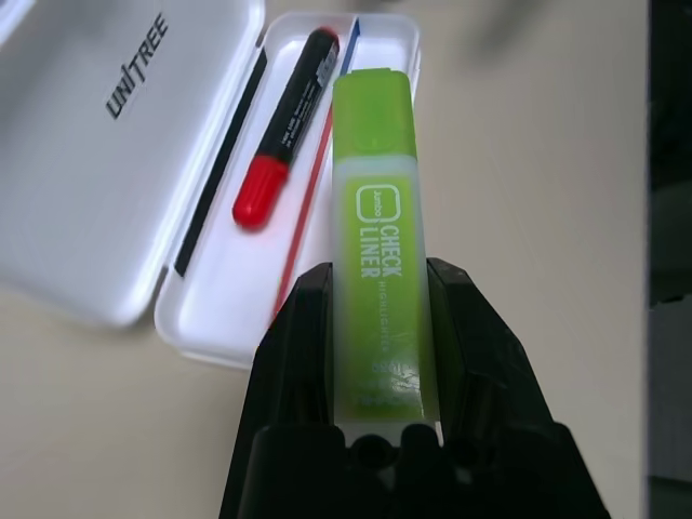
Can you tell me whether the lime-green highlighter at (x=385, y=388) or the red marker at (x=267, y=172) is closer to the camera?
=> the lime-green highlighter
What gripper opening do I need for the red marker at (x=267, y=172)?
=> 1.6 cm
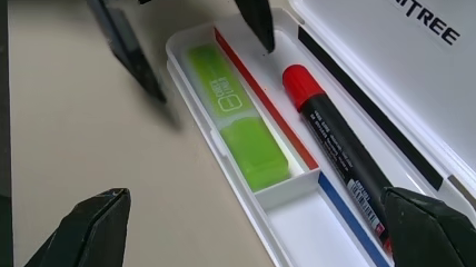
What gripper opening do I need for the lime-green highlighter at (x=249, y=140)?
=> 2.3 cm
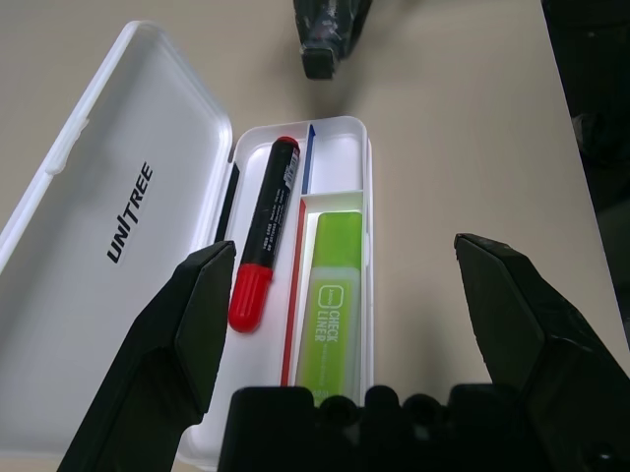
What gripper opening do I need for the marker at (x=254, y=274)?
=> 1.6 cm
